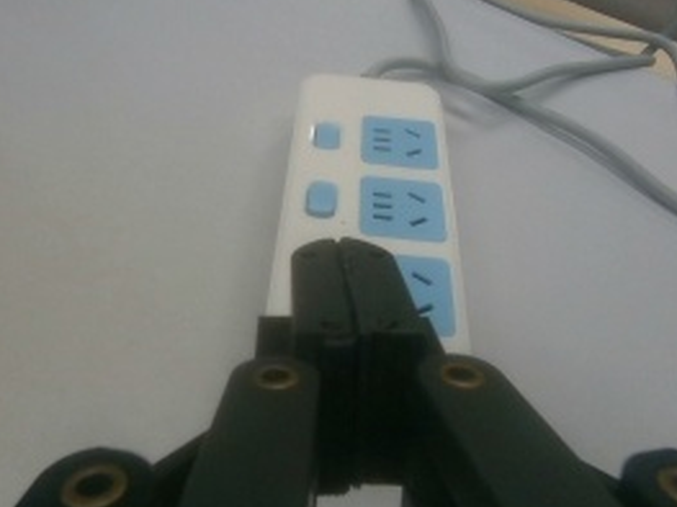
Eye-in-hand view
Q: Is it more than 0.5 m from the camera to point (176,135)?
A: no
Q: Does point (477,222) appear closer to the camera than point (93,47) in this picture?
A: yes
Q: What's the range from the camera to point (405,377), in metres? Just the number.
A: 0.081
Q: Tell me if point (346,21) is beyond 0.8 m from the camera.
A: no
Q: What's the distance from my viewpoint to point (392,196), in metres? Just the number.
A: 0.235
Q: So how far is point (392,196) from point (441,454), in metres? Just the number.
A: 0.177
